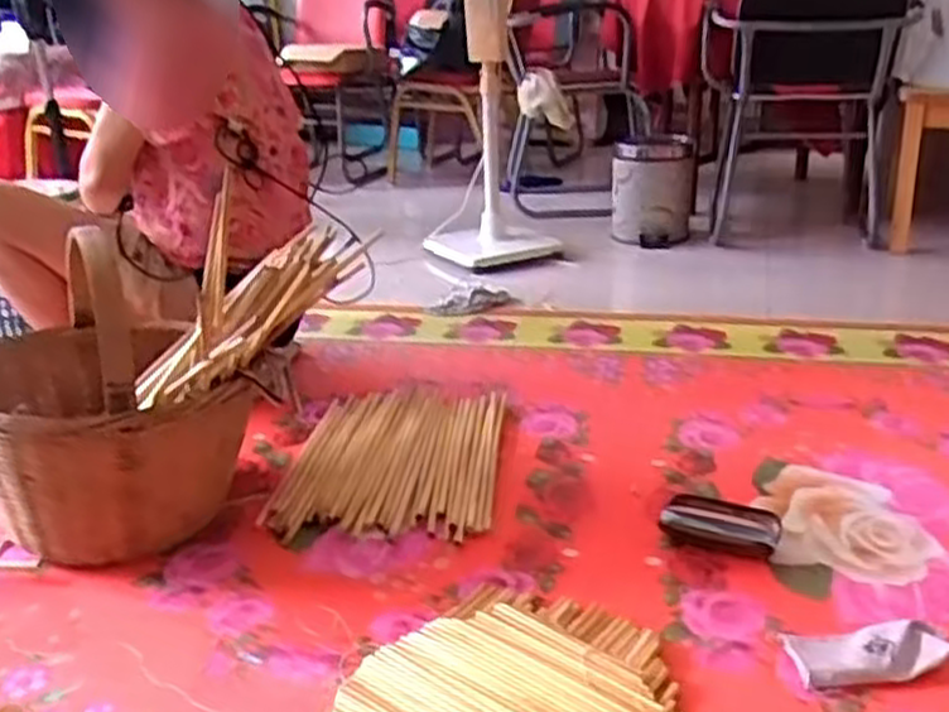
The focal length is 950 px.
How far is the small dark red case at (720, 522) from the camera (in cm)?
132.1
